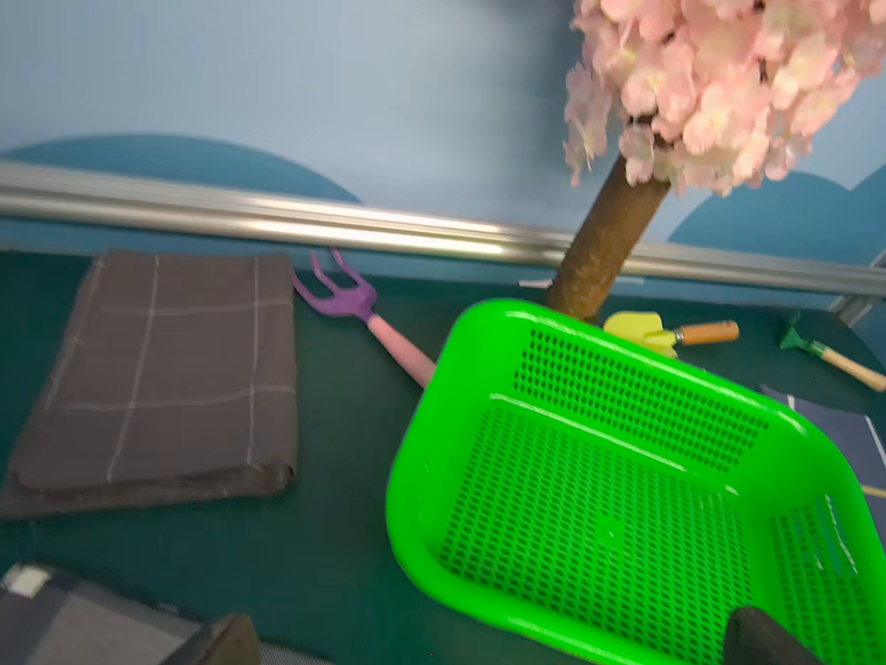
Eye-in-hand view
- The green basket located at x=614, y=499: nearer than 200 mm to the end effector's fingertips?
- No
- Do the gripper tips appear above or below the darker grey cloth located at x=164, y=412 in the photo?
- Below
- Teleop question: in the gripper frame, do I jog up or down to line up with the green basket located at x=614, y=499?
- Down
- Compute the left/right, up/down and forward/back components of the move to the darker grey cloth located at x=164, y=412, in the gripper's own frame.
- Left 0.24 m, down 0.13 m and forward 0.23 m
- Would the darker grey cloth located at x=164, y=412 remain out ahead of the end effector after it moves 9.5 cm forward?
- Yes
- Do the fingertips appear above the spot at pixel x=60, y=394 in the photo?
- No
